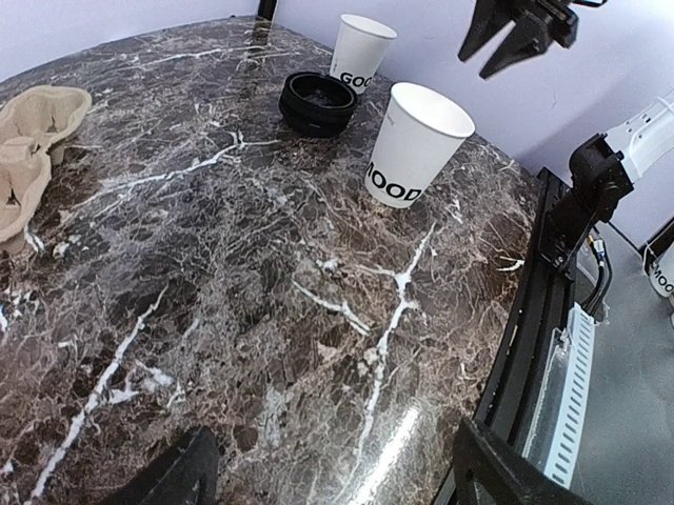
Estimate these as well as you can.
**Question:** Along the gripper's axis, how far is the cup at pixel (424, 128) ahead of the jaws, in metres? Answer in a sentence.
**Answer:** Ignoring sideways offset, the cup at pixel (424, 128) is ahead of the fingertips along the gripper's pointing direction by 0.247 m.

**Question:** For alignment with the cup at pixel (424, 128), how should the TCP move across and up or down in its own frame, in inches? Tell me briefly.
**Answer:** Go 3.1 in right and 2.6 in up.

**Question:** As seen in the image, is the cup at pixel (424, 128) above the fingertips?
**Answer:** Yes.

